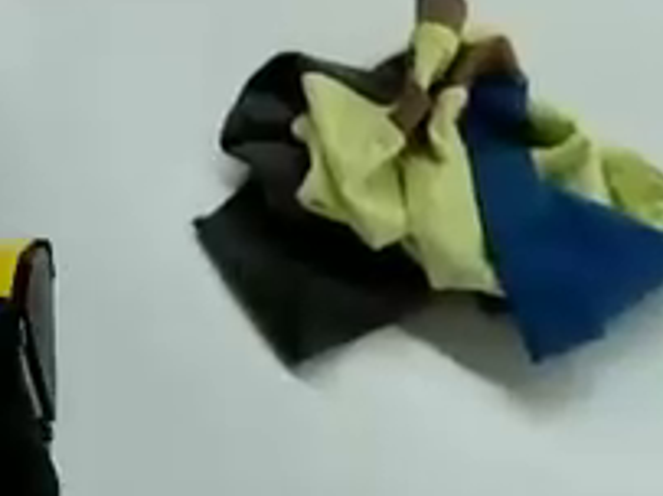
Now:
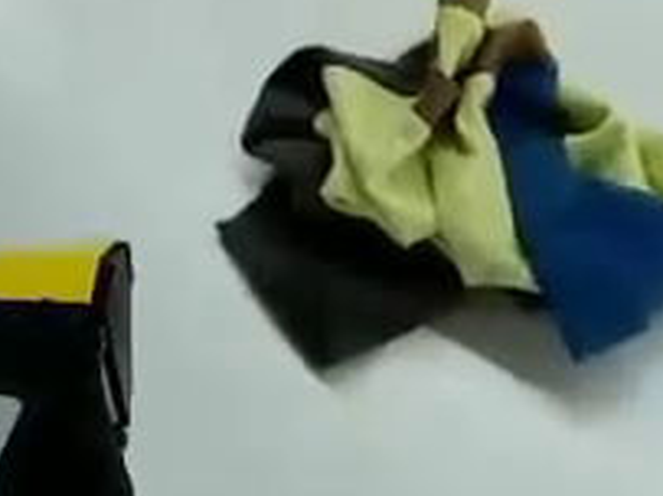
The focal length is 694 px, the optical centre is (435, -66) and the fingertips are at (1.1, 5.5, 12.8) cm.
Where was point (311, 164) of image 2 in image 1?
[289, 167]
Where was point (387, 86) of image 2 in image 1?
[363, 94]
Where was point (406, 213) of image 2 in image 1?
[379, 217]
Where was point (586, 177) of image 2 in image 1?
[551, 189]
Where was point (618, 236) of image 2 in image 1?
[580, 246]
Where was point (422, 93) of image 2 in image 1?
[398, 102]
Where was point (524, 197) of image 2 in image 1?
[491, 206]
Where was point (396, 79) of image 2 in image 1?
[373, 88]
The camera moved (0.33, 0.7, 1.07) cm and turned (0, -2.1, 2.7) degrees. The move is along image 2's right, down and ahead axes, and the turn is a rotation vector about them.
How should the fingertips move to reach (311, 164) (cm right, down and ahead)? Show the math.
In image 1: (289, 167)
Lens distortion: too large to triangulate
Depth by eye ≈ 27.0 cm
Right of the camera ≈ -5.1 cm
Down from the camera ≈ 9.5 cm
From the fingertips = (right, down, depth) - fingertips = (-5.1, 9.5, 27.0) - (1.1, 5.5, 12.8) = (-6.2, 4.0, 14.2) cm
If I closed now, would that point be between the fingertips? no
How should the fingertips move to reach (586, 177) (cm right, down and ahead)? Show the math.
In image 1: (551, 189)
Lens distortion: too large to triangulate
Depth by eye ≈ 24.3 cm
Right of the camera ≈ 5.6 cm
Down from the camera ≈ 9.1 cm
From the fingertips = (right, down, depth) - fingertips = (5.6, 9.1, 24.3) - (1.1, 5.5, 12.8) = (4.5, 3.6, 11.5) cm
If I closed now, would that point be between the fingertips? no
